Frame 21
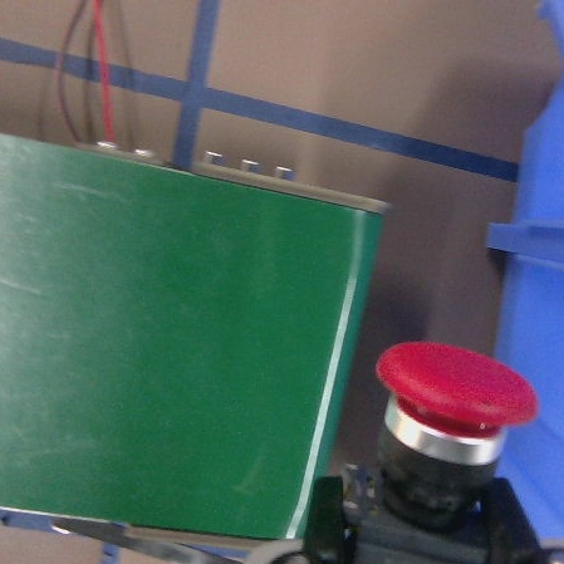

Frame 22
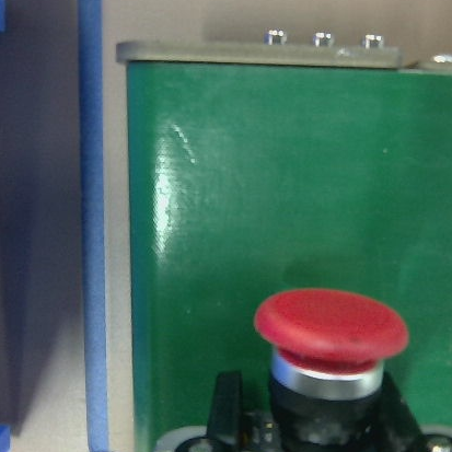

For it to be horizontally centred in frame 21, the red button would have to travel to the left.
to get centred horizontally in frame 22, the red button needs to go left.
